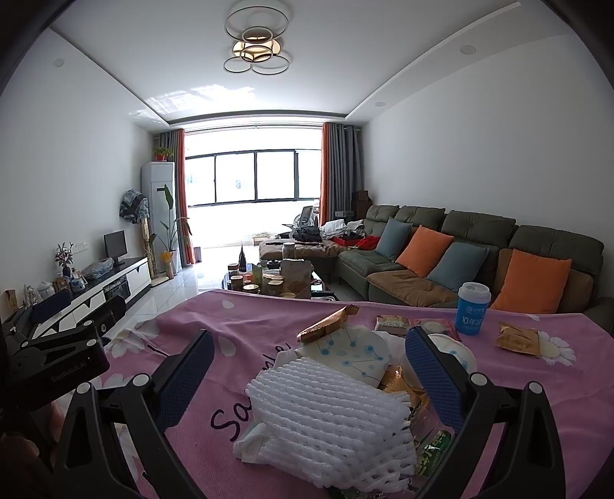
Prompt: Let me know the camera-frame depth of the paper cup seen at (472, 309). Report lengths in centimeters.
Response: 29.9 centimeters

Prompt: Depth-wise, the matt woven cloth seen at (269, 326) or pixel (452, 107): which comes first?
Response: the matt woven cloth seen at (269, 326)

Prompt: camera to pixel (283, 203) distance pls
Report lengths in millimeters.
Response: 4369 millimeters

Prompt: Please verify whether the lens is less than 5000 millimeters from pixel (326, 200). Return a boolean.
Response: true

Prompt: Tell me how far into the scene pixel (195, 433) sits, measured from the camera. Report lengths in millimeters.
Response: 156 millimeters

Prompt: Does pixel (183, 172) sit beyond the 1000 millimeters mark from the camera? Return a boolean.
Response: true

